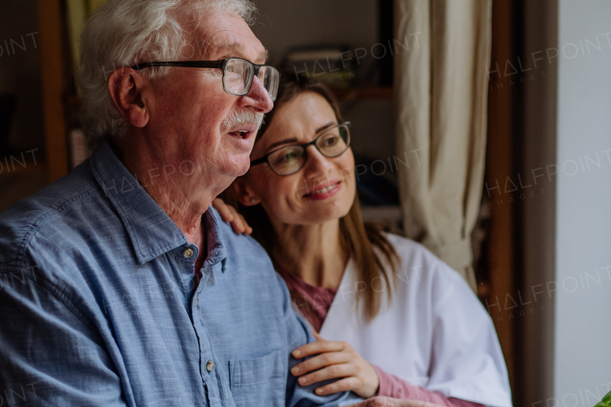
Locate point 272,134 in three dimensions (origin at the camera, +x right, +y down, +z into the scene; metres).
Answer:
(-0.07, -0.14, 1.63)

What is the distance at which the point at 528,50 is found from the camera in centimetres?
200

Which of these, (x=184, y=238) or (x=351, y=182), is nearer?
(x=184, y=238)

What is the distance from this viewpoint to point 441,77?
6.40 feet

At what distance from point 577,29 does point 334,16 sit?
0.81 meters

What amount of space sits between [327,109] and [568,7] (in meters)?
0.54

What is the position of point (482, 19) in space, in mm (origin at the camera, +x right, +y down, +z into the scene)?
(418, -433, 1956)

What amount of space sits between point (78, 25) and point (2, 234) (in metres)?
1.15

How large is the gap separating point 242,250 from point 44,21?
1023mm

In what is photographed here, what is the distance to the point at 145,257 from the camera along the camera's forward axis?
3.86 ft

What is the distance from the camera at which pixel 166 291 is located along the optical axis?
1.20 metres

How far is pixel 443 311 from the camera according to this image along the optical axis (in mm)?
1771

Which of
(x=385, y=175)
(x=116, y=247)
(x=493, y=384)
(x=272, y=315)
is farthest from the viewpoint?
(x=385, y=175)

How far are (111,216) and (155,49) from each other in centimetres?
26

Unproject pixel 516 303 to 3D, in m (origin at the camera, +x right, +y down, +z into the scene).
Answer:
(0.54, 0.26, 2.08)

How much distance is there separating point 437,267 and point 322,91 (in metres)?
0.47

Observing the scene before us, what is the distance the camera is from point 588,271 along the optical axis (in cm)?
178

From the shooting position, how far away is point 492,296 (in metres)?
2.06

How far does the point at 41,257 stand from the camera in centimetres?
106

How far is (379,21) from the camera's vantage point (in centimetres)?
215

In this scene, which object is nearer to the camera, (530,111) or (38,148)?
(530,111)

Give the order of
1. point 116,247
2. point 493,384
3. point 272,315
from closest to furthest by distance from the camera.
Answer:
point 116,247 → point 272,315 → point 493,384

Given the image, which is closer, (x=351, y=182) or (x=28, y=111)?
(x=351, y=182)
